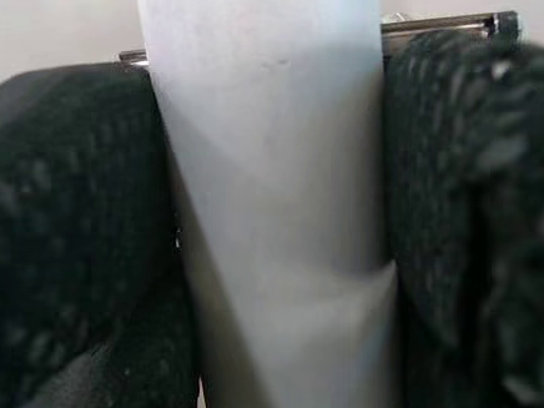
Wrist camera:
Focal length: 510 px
* **distance camera to the point at (174, 150):** 6.9 cm
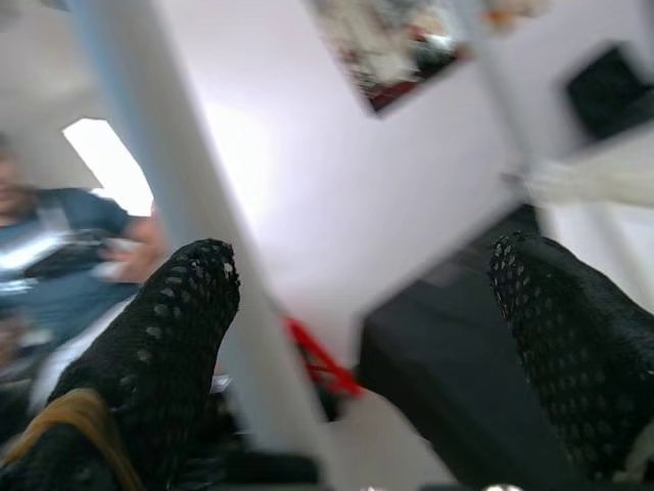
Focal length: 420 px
* **distance camera to the point at (575, 321):** 6.8 cm
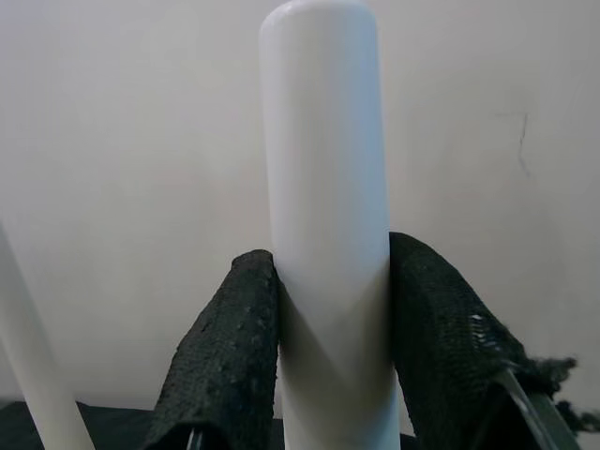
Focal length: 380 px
* **distance camera to the point at (352, 122):** 7.6 cm
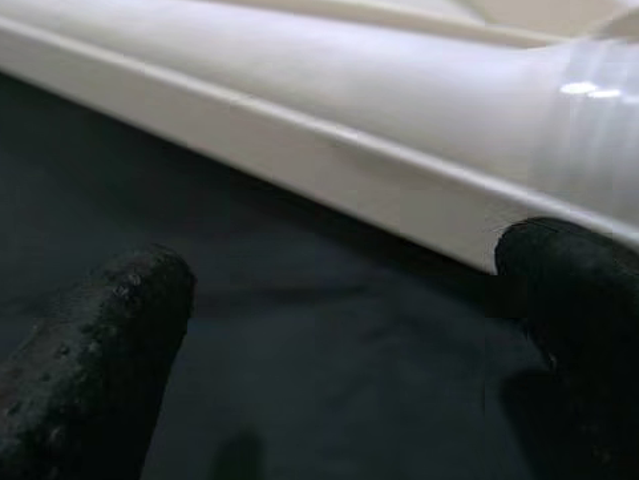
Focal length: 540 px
* **distance camera to the point at (609, 250):** 8.4 cm
